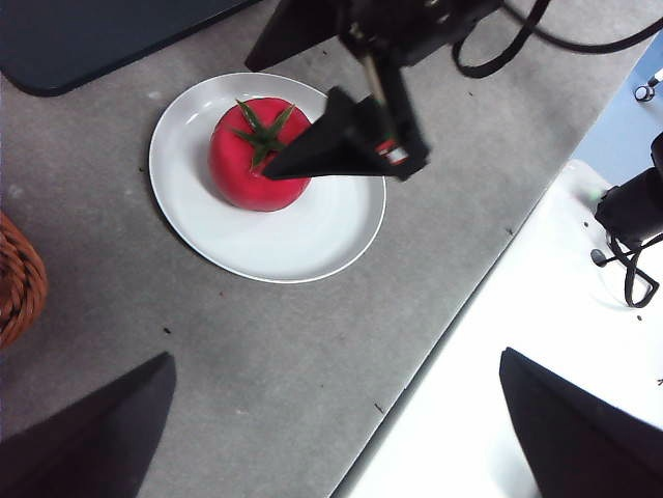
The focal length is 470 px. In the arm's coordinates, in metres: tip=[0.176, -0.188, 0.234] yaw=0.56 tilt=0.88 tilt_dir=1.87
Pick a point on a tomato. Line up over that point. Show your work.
Tomato: pixel (260, 156)
Going straight down, the gripper lands at: (245, 445)
Offset right in the image ≈ -0.012 m, after correcting for the viewing angle (in raw pixels, the point is right of the landing spot)
Offset up in the image ≈ 0.182 m
Image right, in the arm's axes = (cos(yaw), sin(yaw)) = (cos(0.56), sin(0.56)) = (0.847, 0.531)
Image up, in the arm's axes = (-sin(yaw), cos(yaw)) = (-0.531, 0.847)
Move = offset right × image right + offset up × image up = -0.012 × (0.847, 0.531) + 0.182 × (-0.531, 0.847) = (-0.107, 0.148) m
Target = tip + move = (0.176, -0.188) + (-0.107, 0.148) = (0.069, -0.040) m
Length of the move = √((-0.107)² + 0.148²) = 0.183 m
Lined up to begin with (within 0.02 m)? 0.183 ≥ 0.02, so no
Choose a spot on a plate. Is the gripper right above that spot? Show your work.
Plate: pixel (301, 244)
Going straight down, the gripper lands at: (245, 445)
Offset right in the image ≈ 0.030 m
Offset up in the image ≈ 0.146 m
Image right, in the arm's axes = (cos(yaw), sin(yaw)) = (cos(0.56), sin(0.56)) = (0.847, 0.531)
Image up, in the arm's axes = (-sin(yaw), cos(yaw)) = (-0.531, 0.847)
Move = offset right × image right + offset up × image up = 0.030 × (0.847, 0.531) + 0.146 × (-0.531, 0.847) = (-0.052, 0.140) m
Target = tip + move = (0.176, -0.188) + (-0.052, 0.140) = (0.124, -0.048) m
Length of the move = √((-0.052)² + 0.140²) = 0.149 m
Lined up (within 0.02 m)? 0.149 ≥ 0.02, so no
